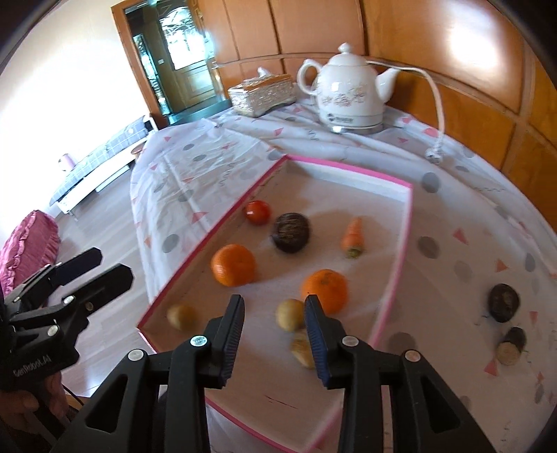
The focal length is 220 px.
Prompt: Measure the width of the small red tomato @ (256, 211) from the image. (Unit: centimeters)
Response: That'd be about 3.0 cm.

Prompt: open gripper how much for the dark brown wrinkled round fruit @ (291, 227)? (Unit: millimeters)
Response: It's about 38 mm across.

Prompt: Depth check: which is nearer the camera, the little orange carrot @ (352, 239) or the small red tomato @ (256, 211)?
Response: I'd say the little orange carrot.

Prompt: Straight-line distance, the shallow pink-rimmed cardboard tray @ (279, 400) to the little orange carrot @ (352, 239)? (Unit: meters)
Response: Around 0.161 m.

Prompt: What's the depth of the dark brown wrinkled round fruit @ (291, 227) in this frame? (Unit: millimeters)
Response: About 217 mm.

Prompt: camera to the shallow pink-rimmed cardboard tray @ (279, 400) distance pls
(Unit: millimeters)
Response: Roughly 141 mm from the viewpoint.

